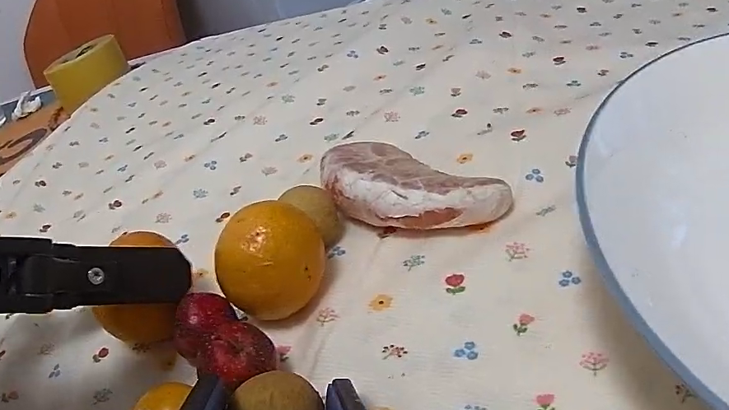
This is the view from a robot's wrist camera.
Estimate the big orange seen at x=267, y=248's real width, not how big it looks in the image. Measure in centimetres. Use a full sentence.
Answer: Edge to edge, the big orange seen at x=267, y=248 spans 3.8cm.
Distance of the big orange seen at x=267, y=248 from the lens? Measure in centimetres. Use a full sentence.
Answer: The camera sees the big orange seen at x=267, y=248 at a depth of 19.9cm.
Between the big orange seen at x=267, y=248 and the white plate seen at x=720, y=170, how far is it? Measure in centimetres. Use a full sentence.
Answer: The big orange seen at x=267, y=248 lies at a distance from the white plate seen at x=720, y=170 of about 16.0cm.
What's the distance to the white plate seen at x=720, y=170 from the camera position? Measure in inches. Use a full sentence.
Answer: The white plate seen at x=720, y=170 has a depth from the camera of 6.6in.
